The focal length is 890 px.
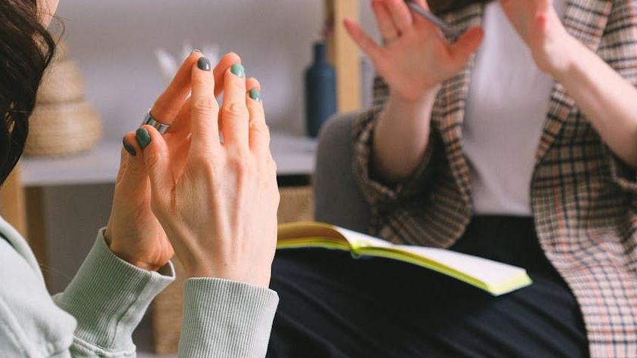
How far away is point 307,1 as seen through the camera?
230 centimetres

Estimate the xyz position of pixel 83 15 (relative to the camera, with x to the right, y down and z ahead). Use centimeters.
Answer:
(-61, -42, 230)

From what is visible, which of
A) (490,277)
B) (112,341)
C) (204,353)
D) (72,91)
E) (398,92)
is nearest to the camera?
(204,353)

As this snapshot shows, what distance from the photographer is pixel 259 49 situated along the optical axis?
2.31 meters

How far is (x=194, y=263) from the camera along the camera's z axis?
665mm

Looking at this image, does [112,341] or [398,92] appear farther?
[398,92]

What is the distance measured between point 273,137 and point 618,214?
3.81 ft

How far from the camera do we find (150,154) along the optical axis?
704mm

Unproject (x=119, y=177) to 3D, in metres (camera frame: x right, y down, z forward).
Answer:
(-0.17, 0.00, 0.78)

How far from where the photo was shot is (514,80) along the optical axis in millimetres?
1321

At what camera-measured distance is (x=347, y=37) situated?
1.96m

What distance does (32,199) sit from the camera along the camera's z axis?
2.19 meters

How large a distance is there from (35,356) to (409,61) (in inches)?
33.7

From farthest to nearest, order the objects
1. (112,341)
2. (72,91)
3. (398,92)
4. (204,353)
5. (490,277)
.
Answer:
(72,91) > (398,92) > (490,277) > (112,341) > (204,353)

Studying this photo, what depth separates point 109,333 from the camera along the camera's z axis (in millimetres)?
787

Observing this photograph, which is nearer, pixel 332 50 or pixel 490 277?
pixel 490 277

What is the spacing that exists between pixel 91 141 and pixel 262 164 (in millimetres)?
1485

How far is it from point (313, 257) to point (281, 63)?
1218mm

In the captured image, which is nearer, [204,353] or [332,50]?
[204,353]

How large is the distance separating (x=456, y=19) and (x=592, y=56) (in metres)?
0.29

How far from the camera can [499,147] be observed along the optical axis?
1.30 metres

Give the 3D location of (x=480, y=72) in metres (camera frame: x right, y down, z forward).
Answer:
(0.25, -0.16, 1.35)

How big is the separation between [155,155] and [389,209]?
2.41 ft
